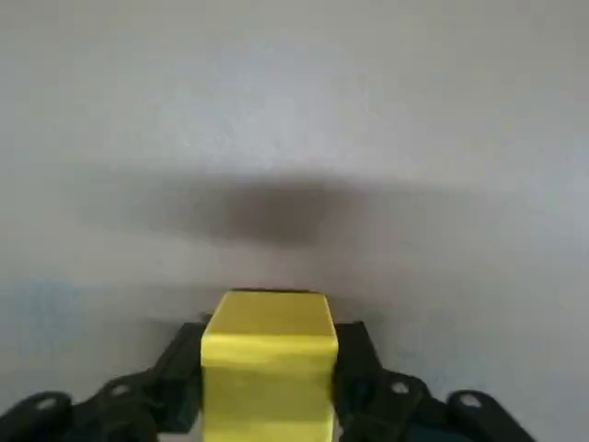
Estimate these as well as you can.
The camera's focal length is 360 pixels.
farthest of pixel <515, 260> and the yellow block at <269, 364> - pixel <515, 260>
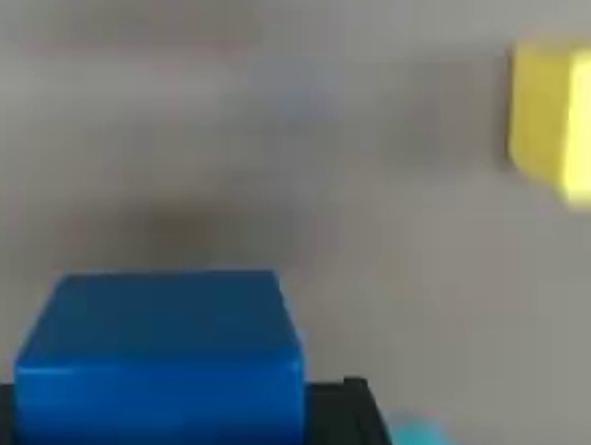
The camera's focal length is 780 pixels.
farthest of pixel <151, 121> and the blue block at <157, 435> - pixel <151, 121>
